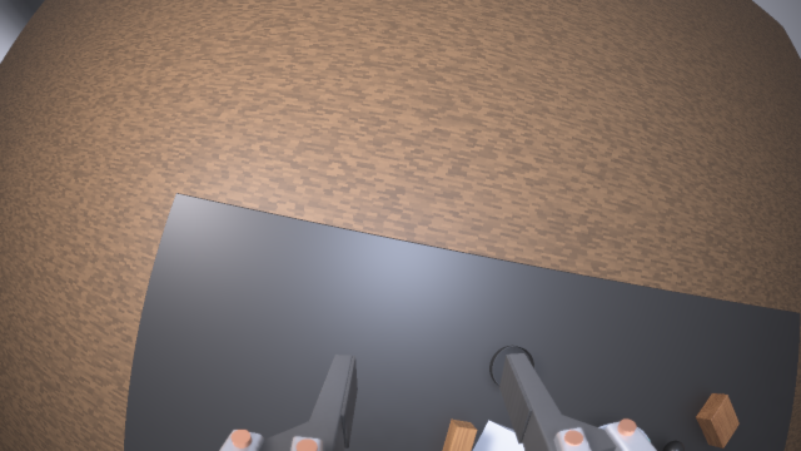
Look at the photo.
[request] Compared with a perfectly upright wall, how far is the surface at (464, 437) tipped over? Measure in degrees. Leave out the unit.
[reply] 90
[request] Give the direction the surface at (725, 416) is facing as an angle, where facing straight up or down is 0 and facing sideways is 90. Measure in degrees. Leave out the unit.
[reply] 0
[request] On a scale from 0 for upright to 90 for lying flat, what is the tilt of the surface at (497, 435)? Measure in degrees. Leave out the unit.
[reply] 48
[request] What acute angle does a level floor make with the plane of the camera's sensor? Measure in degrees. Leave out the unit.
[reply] 17
